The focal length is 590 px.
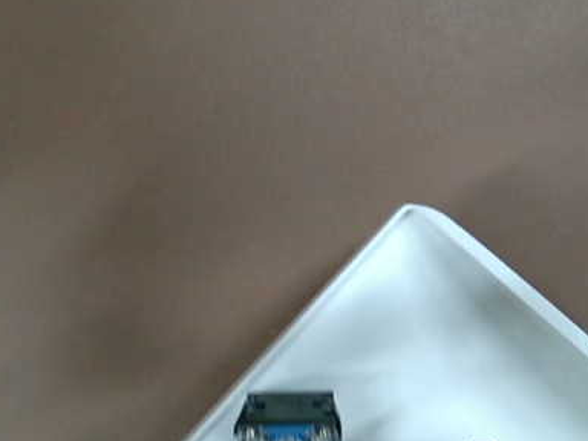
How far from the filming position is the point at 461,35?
278mm

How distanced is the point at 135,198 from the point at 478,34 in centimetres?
18.2

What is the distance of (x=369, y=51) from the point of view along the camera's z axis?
0.922ft

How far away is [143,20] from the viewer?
285 mm

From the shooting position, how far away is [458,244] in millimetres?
224

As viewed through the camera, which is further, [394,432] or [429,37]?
[429,37]

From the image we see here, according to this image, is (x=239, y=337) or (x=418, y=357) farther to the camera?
(x=239, y=337)

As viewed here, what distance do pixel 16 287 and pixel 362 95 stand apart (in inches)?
7.70

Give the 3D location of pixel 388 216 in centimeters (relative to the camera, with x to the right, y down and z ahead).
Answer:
(4.6, -0.2, 29.0)

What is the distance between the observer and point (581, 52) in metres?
0.28

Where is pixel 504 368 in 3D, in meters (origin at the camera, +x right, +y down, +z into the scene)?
(0.081, 0.057, 0.221)

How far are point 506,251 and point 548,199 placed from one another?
0.03 meters

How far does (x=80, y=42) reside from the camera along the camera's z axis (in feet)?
0.94

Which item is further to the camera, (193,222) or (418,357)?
(193,222)

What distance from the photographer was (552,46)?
27.6 centimetres

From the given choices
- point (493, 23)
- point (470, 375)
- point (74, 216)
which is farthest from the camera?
point (74, 216)

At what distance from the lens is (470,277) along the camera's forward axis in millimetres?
221

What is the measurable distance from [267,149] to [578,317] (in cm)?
17.7

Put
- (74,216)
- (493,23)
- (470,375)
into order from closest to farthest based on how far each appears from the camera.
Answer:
(470,375)
(493,23)
(74,216)

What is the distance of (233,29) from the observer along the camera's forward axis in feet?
0.93

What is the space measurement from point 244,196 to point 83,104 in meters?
0.09

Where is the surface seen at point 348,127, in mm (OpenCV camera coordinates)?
(26, -44, 286)

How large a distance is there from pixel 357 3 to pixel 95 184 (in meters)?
0.15
